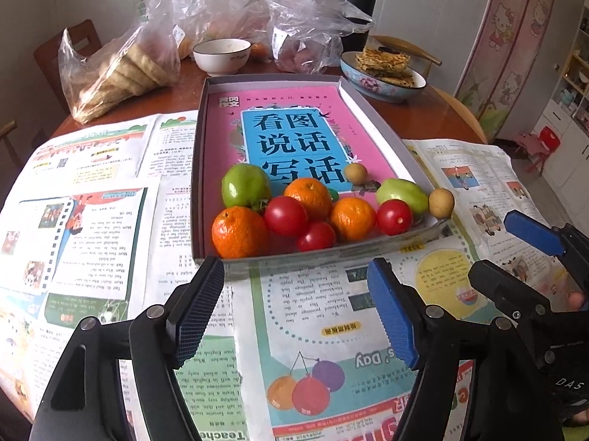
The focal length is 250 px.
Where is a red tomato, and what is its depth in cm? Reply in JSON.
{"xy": [286, 216], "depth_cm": 17.7}
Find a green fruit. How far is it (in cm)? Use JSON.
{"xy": [393, 188], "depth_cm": 21.9}
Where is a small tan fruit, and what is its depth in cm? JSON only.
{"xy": [441, 200], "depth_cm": 19.9}
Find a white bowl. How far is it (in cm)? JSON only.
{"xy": [220, 57], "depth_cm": 38.4}
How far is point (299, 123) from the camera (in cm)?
33.2
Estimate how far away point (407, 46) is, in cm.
106.3
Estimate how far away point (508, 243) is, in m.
0.243
